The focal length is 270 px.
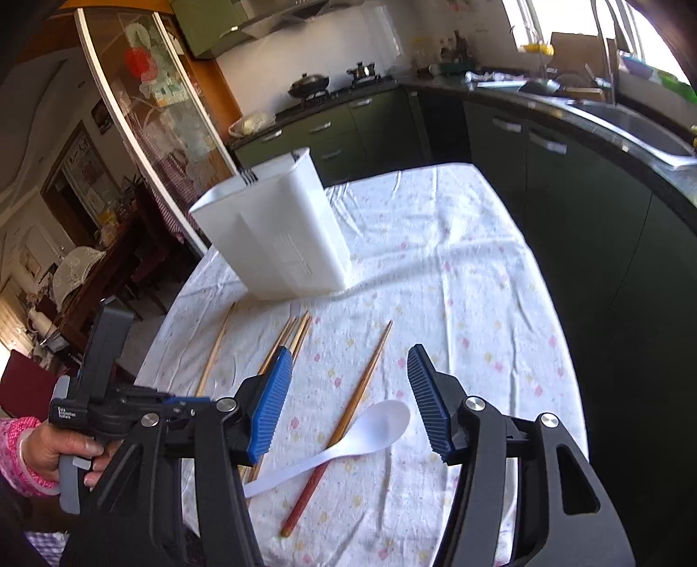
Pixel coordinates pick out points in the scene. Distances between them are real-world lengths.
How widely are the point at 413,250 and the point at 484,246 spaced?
8.8 cm

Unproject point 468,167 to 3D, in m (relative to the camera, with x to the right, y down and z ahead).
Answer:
(0.230, -0.228, 0.433)

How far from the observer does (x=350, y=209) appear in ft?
1.480

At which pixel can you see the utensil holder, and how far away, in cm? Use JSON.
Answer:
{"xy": [278, 235], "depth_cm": 26.1}

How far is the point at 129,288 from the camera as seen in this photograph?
2320 mm

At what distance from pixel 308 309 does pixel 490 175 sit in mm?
886

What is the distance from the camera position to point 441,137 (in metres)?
1.193

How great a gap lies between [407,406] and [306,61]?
96.54 inches

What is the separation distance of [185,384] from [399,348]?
11.05 inches

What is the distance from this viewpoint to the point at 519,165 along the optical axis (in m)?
0.592

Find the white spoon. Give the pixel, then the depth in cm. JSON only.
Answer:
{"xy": [378, 425], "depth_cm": 19.8}

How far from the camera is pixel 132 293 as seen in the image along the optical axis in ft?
7.750

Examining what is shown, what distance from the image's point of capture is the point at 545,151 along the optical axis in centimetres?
44.0

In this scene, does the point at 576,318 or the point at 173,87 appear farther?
the point at 173,87

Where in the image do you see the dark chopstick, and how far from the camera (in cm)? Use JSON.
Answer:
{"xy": [366, 380], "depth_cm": 23.0}

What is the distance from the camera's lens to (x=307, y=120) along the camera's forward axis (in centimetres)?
155.1

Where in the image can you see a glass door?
(144, 109)

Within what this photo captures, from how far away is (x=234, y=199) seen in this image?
0.232 metres

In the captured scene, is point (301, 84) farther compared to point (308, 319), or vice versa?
point (301, 84)

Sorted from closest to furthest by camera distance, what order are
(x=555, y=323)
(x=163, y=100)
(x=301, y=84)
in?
(x=555, y=323), (x=163, y=100), (x=301, y=84)

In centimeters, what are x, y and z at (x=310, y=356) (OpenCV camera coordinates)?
(-3.6, 7.0, 26.9)
